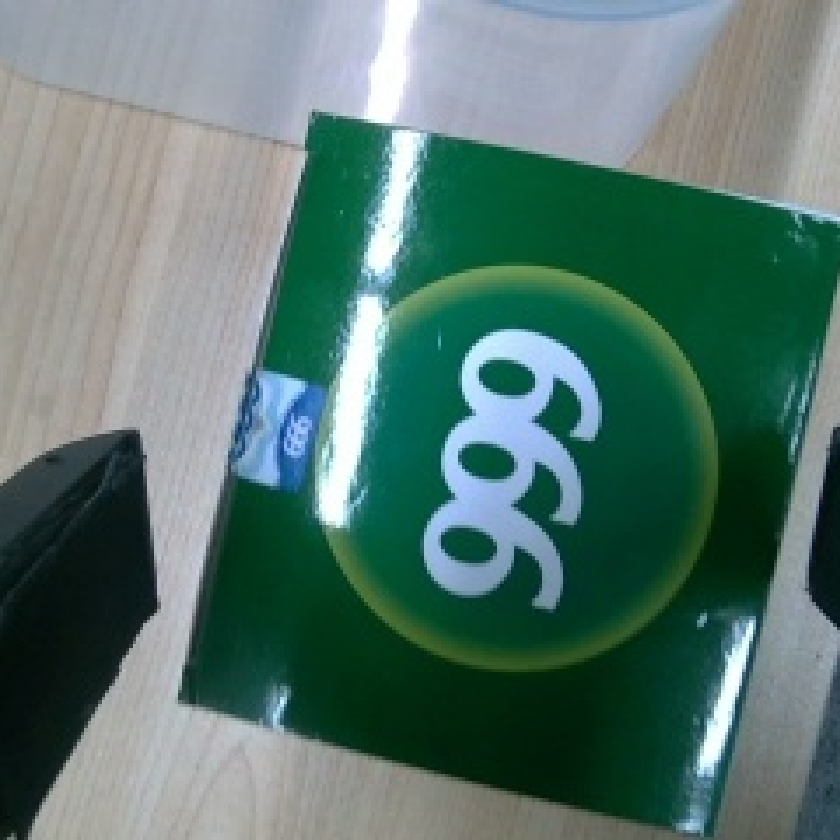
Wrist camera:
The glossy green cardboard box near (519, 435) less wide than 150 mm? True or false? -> true
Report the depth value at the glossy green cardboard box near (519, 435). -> around 0.104 m
